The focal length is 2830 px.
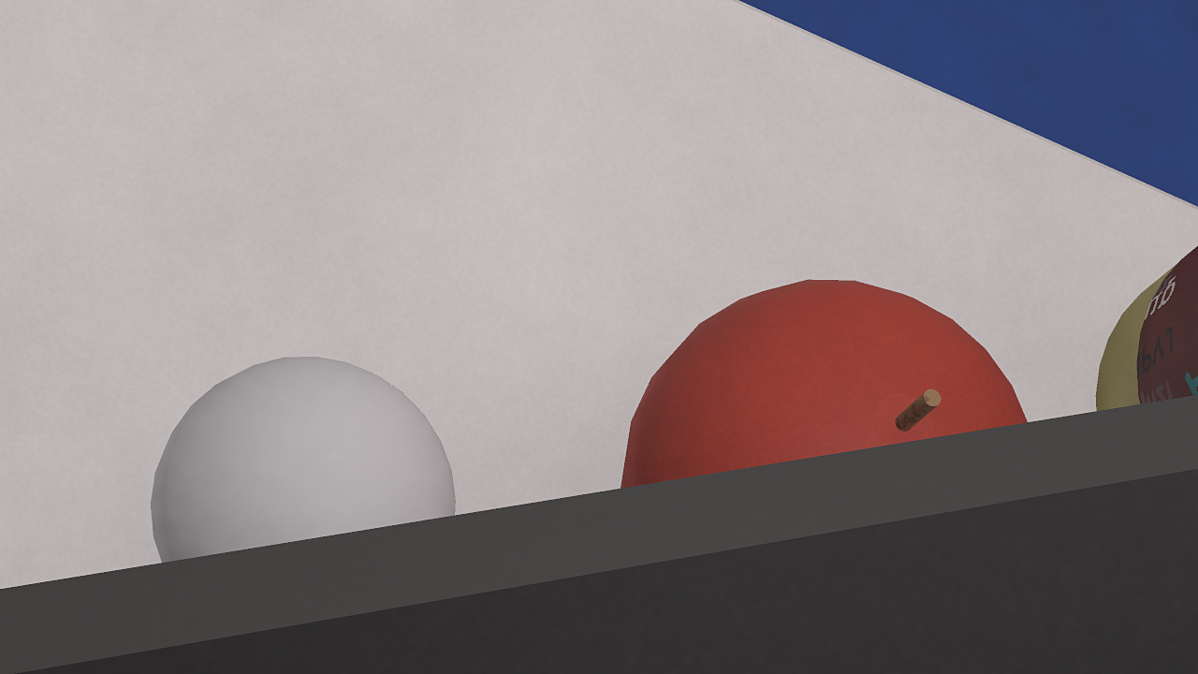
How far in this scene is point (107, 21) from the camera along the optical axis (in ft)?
1.454

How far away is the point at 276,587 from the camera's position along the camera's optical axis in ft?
0.781

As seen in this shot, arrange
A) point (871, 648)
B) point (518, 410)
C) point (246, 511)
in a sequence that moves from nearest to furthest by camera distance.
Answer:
1. point (871, 648)
2. point (246, 511)
3. point (518, 410)

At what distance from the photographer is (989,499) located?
26.1cm

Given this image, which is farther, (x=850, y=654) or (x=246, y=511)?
(x=246, y=511)

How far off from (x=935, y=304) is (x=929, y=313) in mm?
59

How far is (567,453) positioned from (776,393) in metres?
0.055

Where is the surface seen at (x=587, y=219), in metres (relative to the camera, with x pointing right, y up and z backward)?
(-0.002, 0.019, -0.455)

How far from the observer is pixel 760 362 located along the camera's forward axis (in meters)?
0.397

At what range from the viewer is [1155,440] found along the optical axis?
0.269 metres

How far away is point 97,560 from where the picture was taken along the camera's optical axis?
1.348 ft

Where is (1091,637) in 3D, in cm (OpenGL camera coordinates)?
(6.0, -3.7, -34.7)

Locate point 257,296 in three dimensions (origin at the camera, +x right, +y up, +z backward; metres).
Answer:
(-0.052, 0.006, -0.434)

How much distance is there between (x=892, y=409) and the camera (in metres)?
0.393

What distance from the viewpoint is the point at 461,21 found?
462mm

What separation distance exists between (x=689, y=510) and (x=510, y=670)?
35 millimetres

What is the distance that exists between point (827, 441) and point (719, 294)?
7.2 cm

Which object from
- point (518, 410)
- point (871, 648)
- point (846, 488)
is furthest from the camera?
point (518, 410)

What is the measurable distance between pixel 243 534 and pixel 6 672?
5.94 inches

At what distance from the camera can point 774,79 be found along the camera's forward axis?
1.561 feet

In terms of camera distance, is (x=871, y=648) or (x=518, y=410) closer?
(x=871, y=648)

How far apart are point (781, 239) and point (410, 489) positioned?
0.103 m
